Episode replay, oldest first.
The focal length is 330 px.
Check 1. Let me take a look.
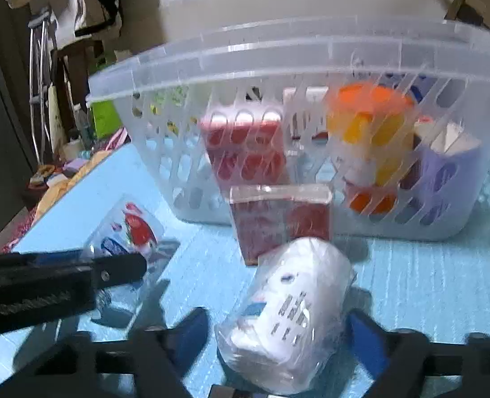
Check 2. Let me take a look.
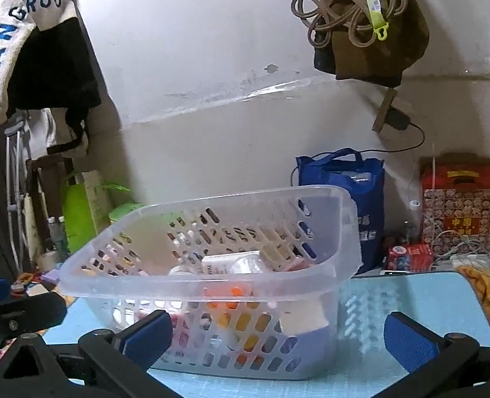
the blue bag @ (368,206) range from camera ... 0.835 m
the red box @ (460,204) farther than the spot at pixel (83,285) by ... 0.571 m
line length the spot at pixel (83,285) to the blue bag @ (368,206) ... 0.741 m
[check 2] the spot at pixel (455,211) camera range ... 0.842 m
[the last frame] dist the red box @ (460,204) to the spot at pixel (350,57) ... 0.541 m
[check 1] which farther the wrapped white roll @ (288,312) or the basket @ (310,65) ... the basket
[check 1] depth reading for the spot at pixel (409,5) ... 0.701 m
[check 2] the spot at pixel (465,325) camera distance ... 0.265 m
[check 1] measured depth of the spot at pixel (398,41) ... 0.119 m
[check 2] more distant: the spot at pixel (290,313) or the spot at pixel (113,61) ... the spot at pixel (113,61)
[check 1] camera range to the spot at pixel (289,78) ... 0.153 m
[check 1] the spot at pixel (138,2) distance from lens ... 1.019 m
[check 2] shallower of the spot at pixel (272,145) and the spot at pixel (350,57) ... the spot at pixel (350,57)
